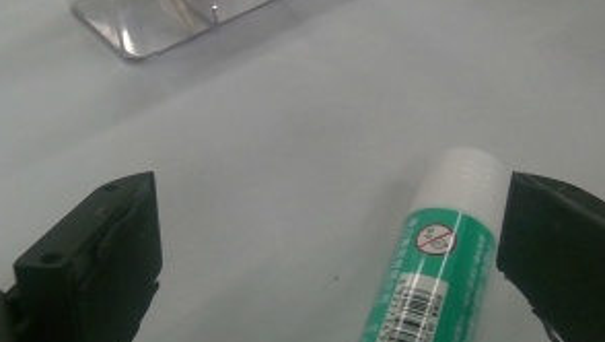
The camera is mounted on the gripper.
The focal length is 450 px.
[INFO] relative depth the surface at (221, 116) wrt the glue stick seen at (424, 293): 6.3 cm
[INFO] the surface at (221, 176) depth from viewpoint: 15.2 cm
[INFO] depth reading for the surface at (186, 21): 18.8 cm
[INFO] the surface at (262, 244) distance from lens: 13.7 cm
[INFO] farther object (the surface at (192, 227) | the surface at (439, 83)): the surface at (439, 83)
